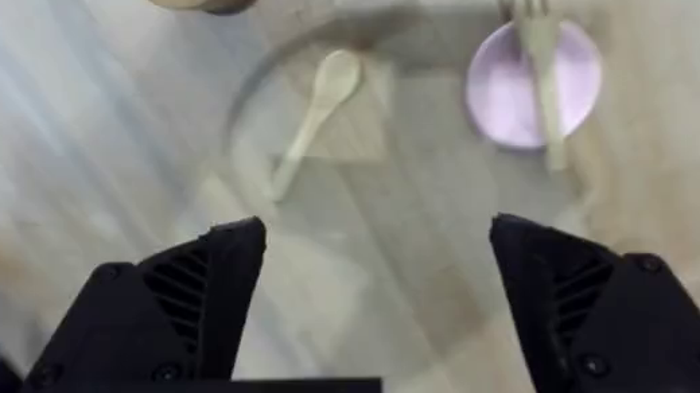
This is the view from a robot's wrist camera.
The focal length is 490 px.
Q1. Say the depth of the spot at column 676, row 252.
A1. 34 centimetres or so.

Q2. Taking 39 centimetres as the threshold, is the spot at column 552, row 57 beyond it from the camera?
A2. no

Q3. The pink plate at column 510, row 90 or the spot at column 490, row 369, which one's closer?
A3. That would be the pink plate at column 510, row 90.

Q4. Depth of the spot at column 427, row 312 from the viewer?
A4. Depth: 37 centimetres.

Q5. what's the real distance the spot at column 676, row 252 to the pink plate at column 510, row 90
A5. I'd say 17 centimetres.

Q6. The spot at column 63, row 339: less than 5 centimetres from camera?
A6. no

